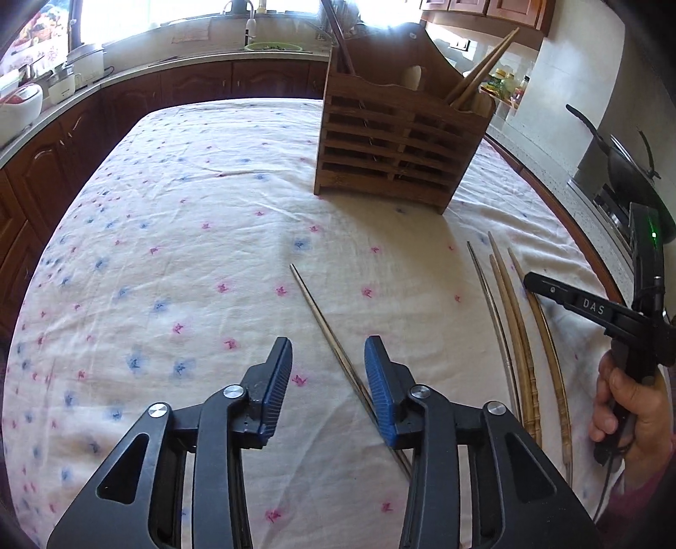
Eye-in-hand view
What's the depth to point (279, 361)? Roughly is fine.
Around 10 centimetres.
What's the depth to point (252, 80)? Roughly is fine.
Around 91 centimetres.
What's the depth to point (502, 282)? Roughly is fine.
Around 21 centimetres.
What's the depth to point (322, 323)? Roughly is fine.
Around 16 centimetres.
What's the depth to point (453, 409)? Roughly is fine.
Around 7 centimetres.
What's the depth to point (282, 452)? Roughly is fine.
Around 11 centimetres.
